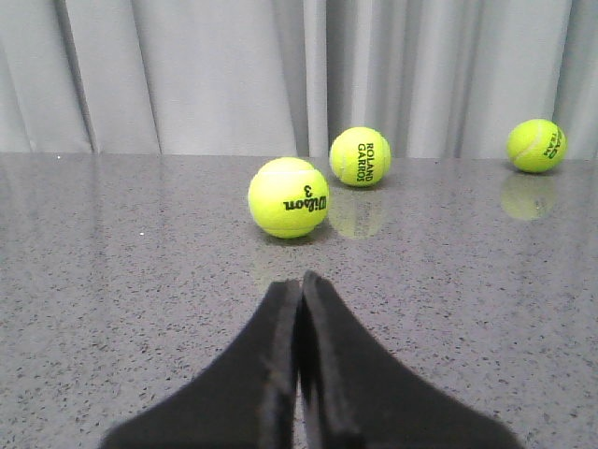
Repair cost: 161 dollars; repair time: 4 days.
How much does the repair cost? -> The repair costs 161 dollars.
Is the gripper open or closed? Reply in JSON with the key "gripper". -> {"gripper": "closed"}
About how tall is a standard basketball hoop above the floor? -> A standard basketball hoop is about 3.05 metres (10 feet) above the floor.
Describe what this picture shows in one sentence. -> Three yellow-green tennis balls sit on a speckled grey surface in front of a pale curtain, with a dark gripper pointing in from the bottom.
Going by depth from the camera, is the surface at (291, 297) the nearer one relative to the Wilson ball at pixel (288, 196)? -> yes
